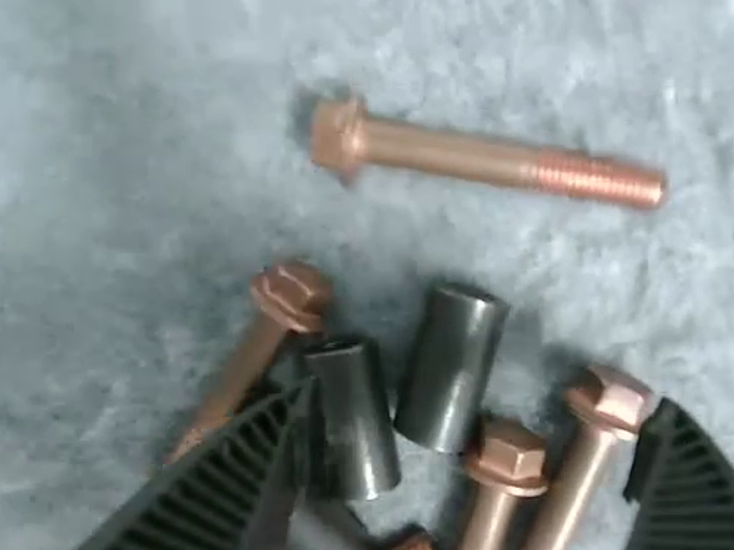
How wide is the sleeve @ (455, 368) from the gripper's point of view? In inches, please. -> 0.7 inches
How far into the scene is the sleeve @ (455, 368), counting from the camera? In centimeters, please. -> 13.9 centimeters
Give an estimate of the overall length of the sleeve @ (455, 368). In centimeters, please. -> 3.5 centimeters
